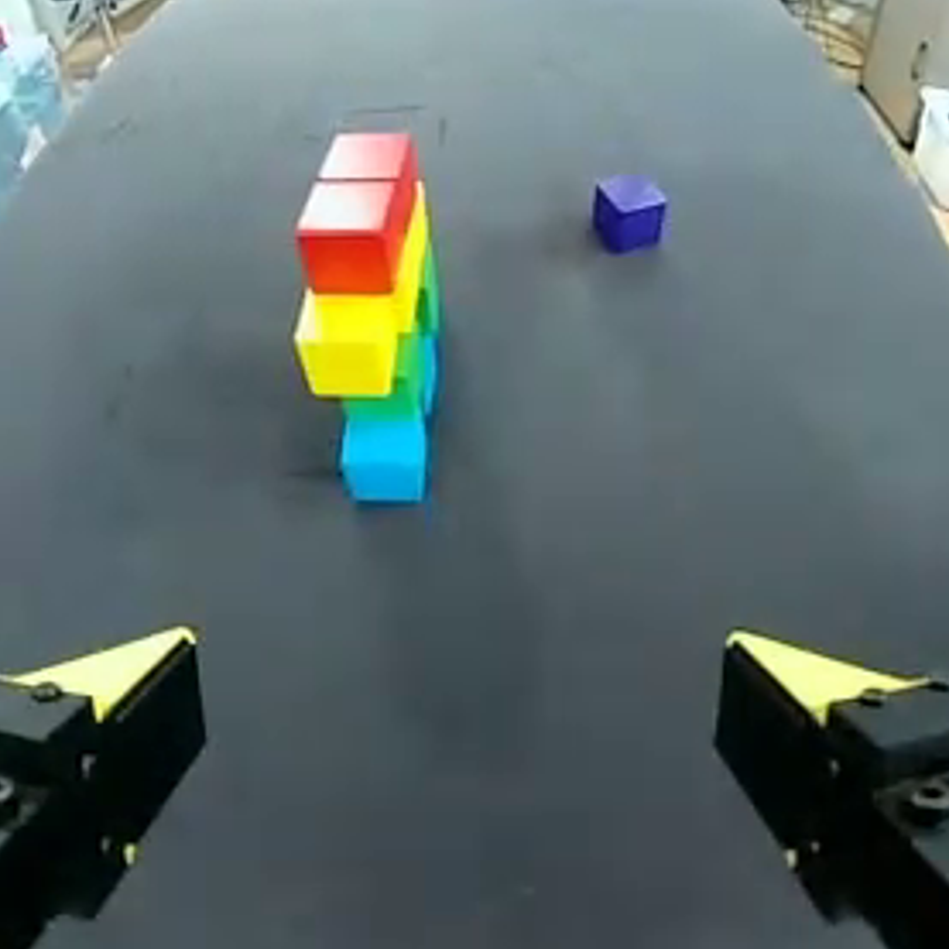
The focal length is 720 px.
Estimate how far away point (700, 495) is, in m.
0.299
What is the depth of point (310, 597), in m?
0.280
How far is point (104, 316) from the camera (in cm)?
38.9
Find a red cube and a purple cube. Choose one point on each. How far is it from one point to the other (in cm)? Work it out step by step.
Red cube: at (351, 227), depth ≈ 23.8 cm
Purple cube: at (625, 203), depth ≈ 37.5 cm
Difference across the image ≈ 13.4 cm
Depth difference = 37.5 − 23.8 = 13.7 cm
Straight-line distance = √(difference across the image² + depth difference²) = √(13.4² + 13.7²) = 19.2 cm
